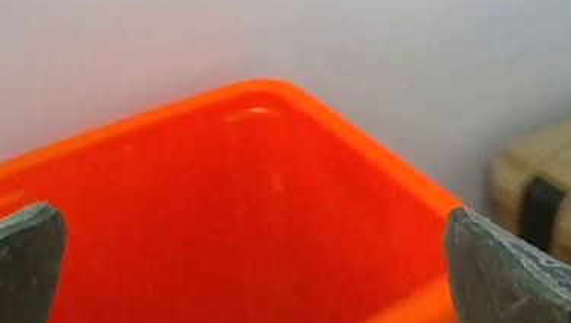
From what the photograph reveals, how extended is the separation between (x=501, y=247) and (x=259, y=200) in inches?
20.00

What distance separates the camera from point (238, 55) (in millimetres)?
590

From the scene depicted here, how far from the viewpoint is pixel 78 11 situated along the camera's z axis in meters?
0.509

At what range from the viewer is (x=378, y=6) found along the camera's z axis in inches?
24.84

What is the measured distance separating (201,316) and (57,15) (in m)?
0.313

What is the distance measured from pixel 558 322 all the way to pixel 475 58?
666 millimetres

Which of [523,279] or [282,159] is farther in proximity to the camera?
[282,159]

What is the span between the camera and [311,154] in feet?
1.806

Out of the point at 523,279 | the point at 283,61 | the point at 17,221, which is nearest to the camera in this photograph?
the point at 523,279

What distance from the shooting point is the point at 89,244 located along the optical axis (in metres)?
0.553

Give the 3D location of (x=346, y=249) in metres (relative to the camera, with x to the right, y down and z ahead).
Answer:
(0.050, 0.072, 0.549)

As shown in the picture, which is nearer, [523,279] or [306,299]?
[523,279]

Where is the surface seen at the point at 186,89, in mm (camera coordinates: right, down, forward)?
(-88, -64, 582)

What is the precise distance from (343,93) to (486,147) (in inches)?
9.22

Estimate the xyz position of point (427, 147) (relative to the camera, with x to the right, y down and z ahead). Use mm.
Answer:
(161, -17, 750)

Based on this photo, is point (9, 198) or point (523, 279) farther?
point (9, 198)

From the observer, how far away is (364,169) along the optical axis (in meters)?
0.491

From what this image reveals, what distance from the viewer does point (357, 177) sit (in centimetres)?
50.2

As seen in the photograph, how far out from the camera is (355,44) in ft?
2.098

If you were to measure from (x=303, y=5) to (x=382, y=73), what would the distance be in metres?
0.126

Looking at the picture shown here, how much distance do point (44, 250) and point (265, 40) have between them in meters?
0.476

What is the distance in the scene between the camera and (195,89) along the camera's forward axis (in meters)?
0.587

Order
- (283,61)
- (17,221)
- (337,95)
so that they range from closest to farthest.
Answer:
1. (17,221)
2. (283,61)
3. (337,95)
